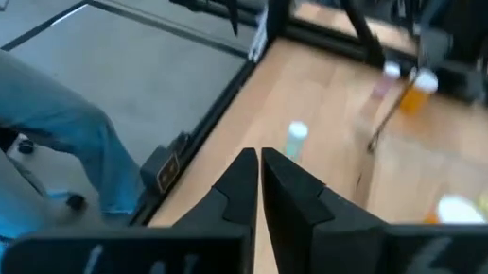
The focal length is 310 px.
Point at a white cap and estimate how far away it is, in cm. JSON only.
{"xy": [457, 211], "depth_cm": 30.5}
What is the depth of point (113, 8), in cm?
225.0
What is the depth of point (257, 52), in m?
0.629
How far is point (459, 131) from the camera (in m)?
0.532
